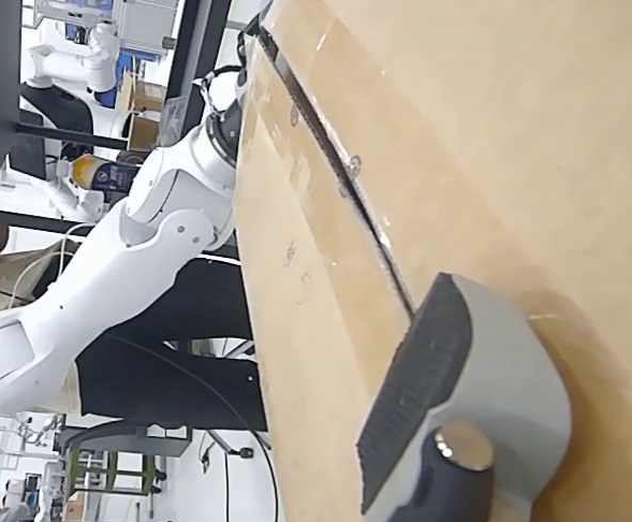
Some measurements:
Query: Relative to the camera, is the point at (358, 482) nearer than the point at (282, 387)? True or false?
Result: true
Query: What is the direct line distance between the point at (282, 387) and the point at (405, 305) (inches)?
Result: 3.6in
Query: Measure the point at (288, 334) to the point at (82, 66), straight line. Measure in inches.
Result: 59.7in
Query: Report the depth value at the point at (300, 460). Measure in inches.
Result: 7.7in
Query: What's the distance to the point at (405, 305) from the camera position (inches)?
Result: 5.6in
